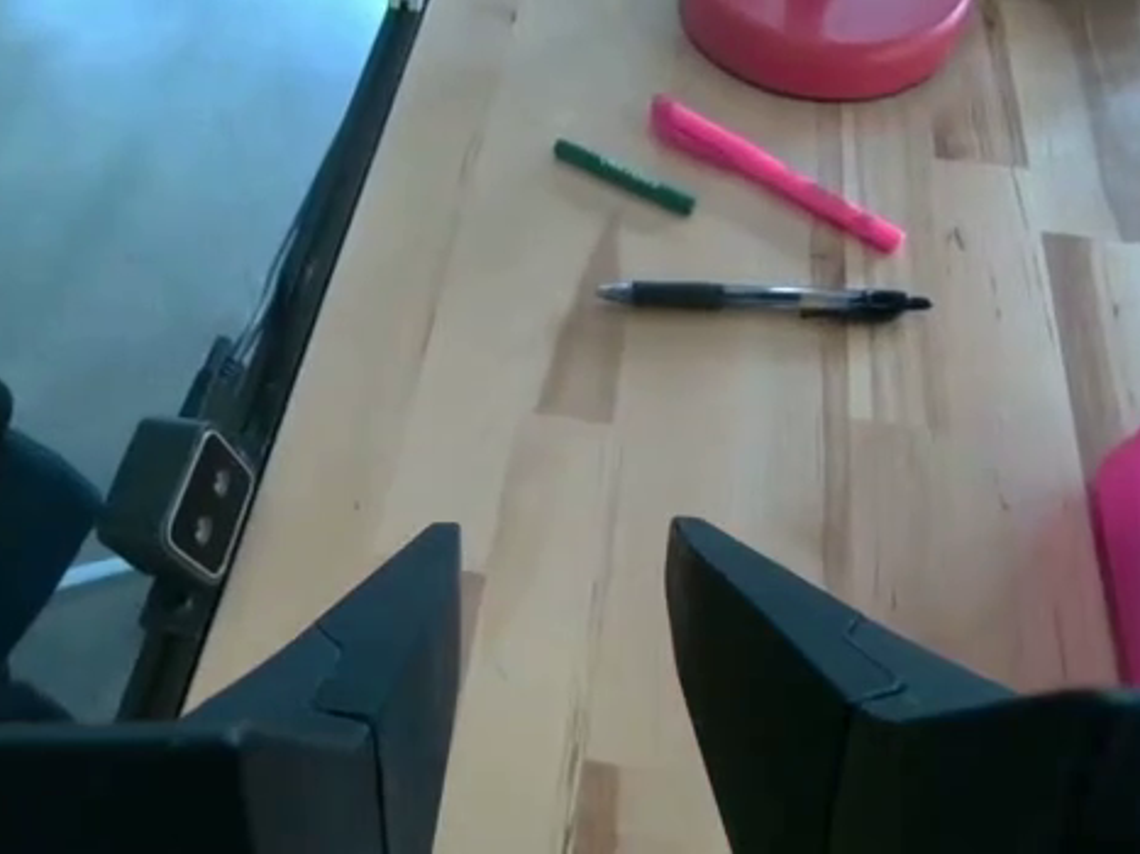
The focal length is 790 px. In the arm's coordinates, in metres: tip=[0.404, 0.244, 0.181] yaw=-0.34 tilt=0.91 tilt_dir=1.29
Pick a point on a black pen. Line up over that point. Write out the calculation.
Black pen: at (875, 306)
Spot straight below the gripper: (561, 759)
Gap right in the image ≈ 0.140 m
Gap up in the image ≈ 0.174 m
Image right, in the arm's axes = (cos(yaw), sin(yaw)) = (cos(-0.34), sin(-0.34)) = (0.943, -0.333)
Image up, in the arm's axes = (-sin(yaw), cos(yaw)) = (0.333, 0.943)
Move = gap right · image right + gap up · image up = 0.140 · (0.943, -0.333) + 0.174 · (0.333, 0.943) = (0.190, 0.117) m
Goal = tip + move = (0.404, 0.244) + (0.190, 0.117) = (0.594, 0.361) m
Distance to move = √(0.190² + 0.117²) = 0.223 m
Already lined up (within 0.02 m)? 0.223 ≥ 0.02, so no
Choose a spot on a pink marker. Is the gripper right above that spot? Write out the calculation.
Pink marker: at (679, 125)
Spot straight below the gripper: (561, 759)
Gap right in the image ≈ 0.071 m
Gap up in the image ≈ 0.281 m
Image right, in the arm's axes = (cos(yaw), sin(yaw)) = (cos(-0.34), sin(-0.34)) = (0.943, -0.333)
Image up, in the arm's axes = (-sin(yaw), cos(yaw)) = (0.333, 0.943)
Move = gap right · image right + gap up · image up = 0.071 · (0.943, -0.333) + 0.281 · (0.333, 0.943) = (0.161, 0.241) m
Goal = tip + move = (0.404, 0.244) + (0.161, 0.241) = (0.565, 0.485) m
Distance to move = √(0.161² + 0.241²) = 0.290 m
Lined up (within 0.02 m)? 0.290 ≥ 0.02, so no
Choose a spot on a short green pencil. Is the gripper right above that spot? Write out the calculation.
Short green pencil: at (572, 154)
Spot straight below the gripper: (561, 759)
Gap right in the image ≈ 0.018 m
Gap up in the image ≈ 0.266 m
Image right, in the arm's axes = (cos(yaw), sin(yaw)) = (cos(-0.34), sin(-0.34)) = (0.943, -0.333)
Image up, in the arm's axes = (-sin(yaw), cos(yaw)) = (0.333, 0.943)
Move = gap right · image right + gap up · image up = 0.018 · (0.943, -0.333) + 0.266 · (0.333, 0.943) = (0.106, 0.245) m
Goal = tip + move = (0.404, 0.244) + (0.106, 0.245) = (0.510, 0.489) m
Distance to move = √(0.106² + 0.245²) = 0.267 m
Lined up (within 0.02 m)? 0.267 ≥ 0.02, so no
